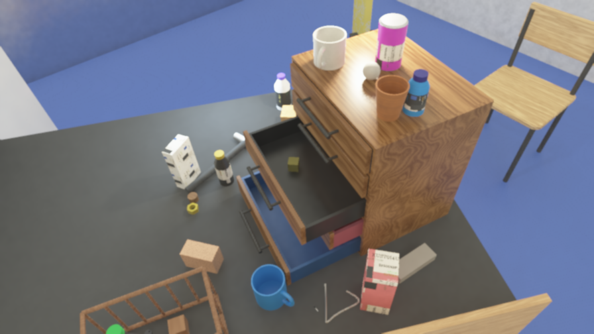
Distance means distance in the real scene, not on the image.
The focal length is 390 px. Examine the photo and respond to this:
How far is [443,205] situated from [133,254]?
0.932m

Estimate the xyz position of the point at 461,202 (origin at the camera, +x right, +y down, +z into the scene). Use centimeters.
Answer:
(96.4, 20.8, 226.9)

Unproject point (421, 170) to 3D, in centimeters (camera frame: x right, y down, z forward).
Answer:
(30.2, 0.9, 93.4)

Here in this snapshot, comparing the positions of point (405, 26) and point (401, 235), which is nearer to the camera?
point (405, 26)

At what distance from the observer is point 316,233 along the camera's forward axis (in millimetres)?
937

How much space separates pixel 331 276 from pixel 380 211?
24.3 cm

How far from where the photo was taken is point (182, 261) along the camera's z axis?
113.1cm

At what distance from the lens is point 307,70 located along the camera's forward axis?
3.239ft

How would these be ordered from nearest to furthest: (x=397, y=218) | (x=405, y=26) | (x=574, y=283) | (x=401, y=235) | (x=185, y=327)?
1. (x=405, y=26)
2. (x=185, y=327)
3. (x=397, y=218)
4. (x=401, y=235)
5. (x=574, y=283)

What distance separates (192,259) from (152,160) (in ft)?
1.671

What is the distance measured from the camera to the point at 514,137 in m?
2.602

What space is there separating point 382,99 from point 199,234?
2.324 feet

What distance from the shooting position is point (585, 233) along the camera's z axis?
2.090m

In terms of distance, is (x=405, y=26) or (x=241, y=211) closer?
(x=405, y=26)

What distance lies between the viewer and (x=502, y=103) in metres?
2.142

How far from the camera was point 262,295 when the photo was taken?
3.135 ft

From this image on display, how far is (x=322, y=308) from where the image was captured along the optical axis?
1.016 m

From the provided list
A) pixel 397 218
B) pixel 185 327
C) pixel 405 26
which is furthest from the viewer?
pixel 397 218

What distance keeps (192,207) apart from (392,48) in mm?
779

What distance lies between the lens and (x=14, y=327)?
102.5 cm

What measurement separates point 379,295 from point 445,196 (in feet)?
1.180

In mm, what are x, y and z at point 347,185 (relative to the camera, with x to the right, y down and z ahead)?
(137, 50, 1056)
